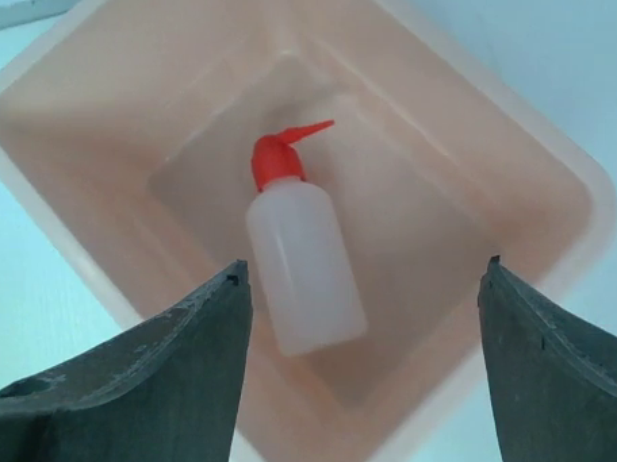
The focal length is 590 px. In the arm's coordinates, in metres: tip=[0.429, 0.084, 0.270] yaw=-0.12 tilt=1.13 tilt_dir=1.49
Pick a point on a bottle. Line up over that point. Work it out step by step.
Bottle: pixel (292, 224)
Spot straight below the gripper: (402, 320)
Gap right in the image ≈ -0.066 m
Gap up in the image ≈ 0.056 m
Image right, in the arm's axes = (cos(yaw), sin(yaw)) = (cos(-0.12), sin(-0.12)) = (0.993, -0.120)
Image up, in the arm's axes = (-sin(yaw), cos(yaw)) = (0.120, 0.993)
Move = gap right × image right + gap up × image up = -0.066 × (0.993, -0.120) + 0.056 × (0.120, 0.993) = (-0.059, 0.064) m
Goal = tip + move = (0.429, 0.084) + (-0.059, 0.064) = (0.370, 0.148) m
Distance to move = √((-0.059)² + 0.064²) = 0.087 m
Already lined up (within 0.02 m)? 0.087 ≥ 0.02, so no
